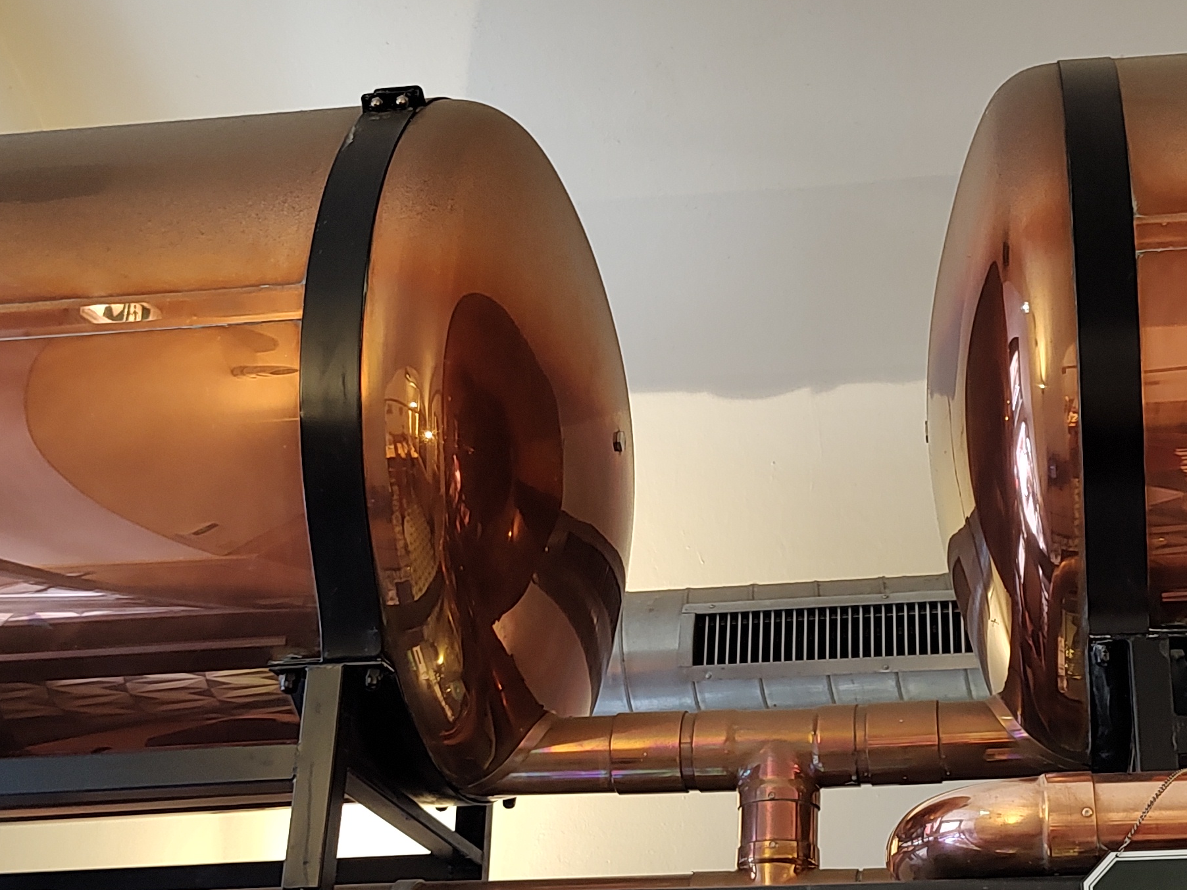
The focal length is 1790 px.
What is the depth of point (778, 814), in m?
1.898
